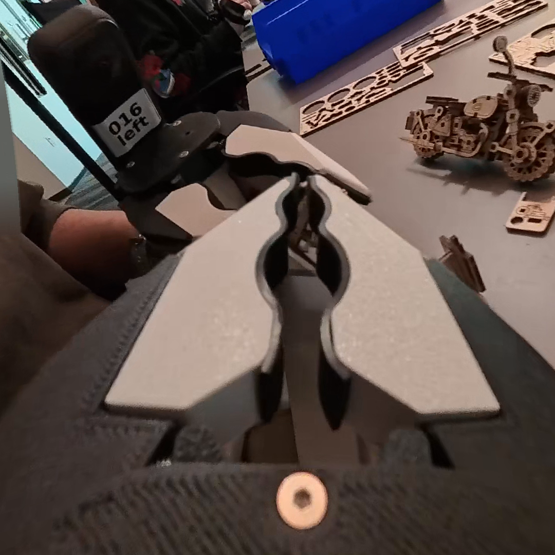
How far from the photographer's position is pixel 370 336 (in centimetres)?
7.7

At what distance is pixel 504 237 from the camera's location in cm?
23.6

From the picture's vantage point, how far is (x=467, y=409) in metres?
0.066

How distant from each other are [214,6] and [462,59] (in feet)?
3.139

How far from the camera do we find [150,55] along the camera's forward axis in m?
1.041

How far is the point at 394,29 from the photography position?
587 mm

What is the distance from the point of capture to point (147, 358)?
0.076 m

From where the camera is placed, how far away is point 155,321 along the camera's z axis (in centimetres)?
8.2

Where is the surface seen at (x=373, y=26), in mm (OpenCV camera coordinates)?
(150, -392, 581)

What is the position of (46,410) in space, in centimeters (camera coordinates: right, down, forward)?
(-3.5, 1.9, 7.0)

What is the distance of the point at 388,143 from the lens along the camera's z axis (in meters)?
0.370

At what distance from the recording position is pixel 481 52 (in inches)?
15.73

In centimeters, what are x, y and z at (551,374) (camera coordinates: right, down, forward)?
(4.6, 1.5, 7.0)
